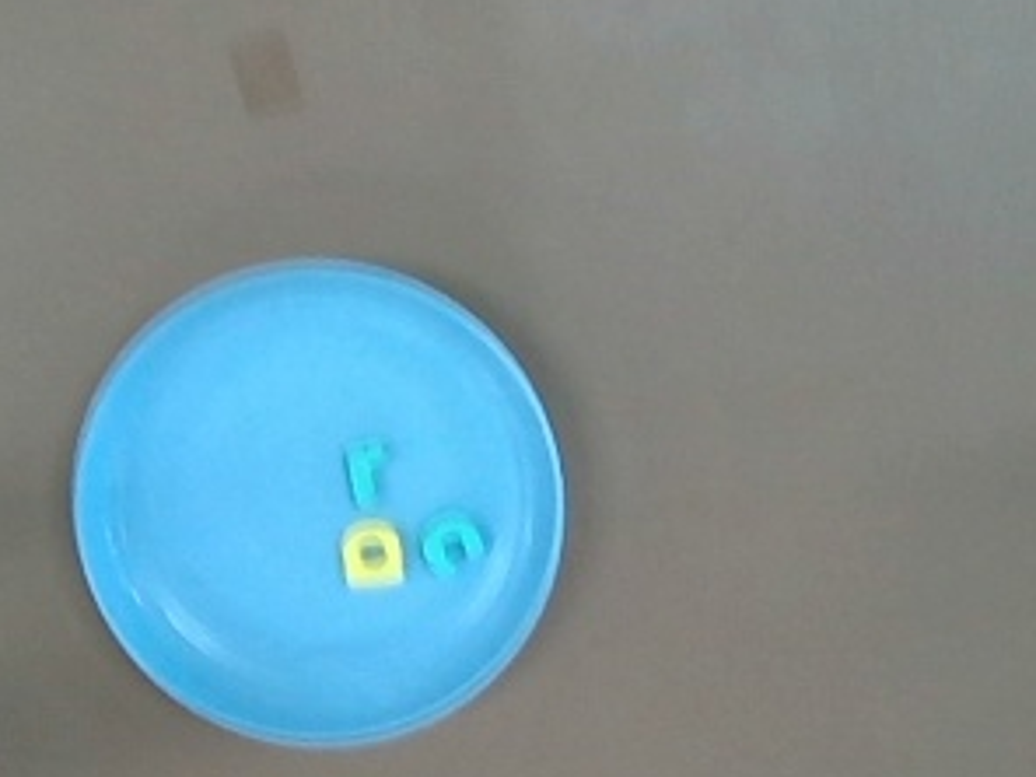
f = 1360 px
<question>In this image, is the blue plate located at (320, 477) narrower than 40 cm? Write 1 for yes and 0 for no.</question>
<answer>1</answer>
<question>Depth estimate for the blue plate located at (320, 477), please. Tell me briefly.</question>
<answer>Approximately 56.4 cm.</answer>
